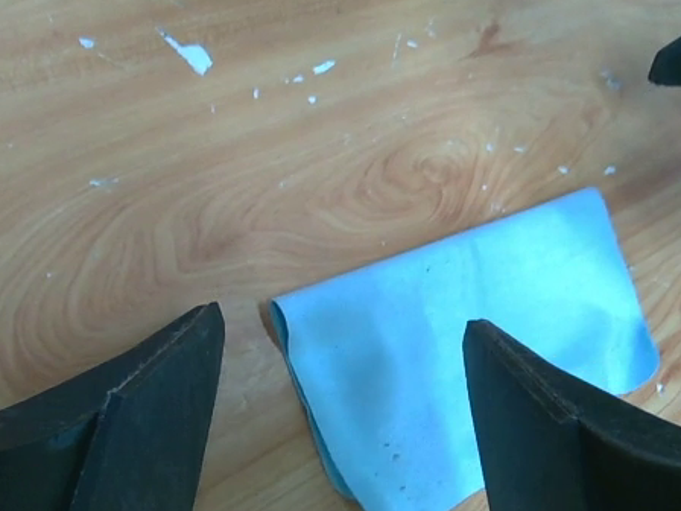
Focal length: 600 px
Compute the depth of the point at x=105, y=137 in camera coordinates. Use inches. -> 6.1 inches.
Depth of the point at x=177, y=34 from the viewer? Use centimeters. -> 17.1 centimeters.
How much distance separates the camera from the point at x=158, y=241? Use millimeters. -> 155 millimeters.
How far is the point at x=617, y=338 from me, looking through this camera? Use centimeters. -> 21.2 centimeters.
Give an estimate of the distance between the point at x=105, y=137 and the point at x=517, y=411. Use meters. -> 0.121 meters.
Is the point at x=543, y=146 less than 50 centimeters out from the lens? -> Yes.
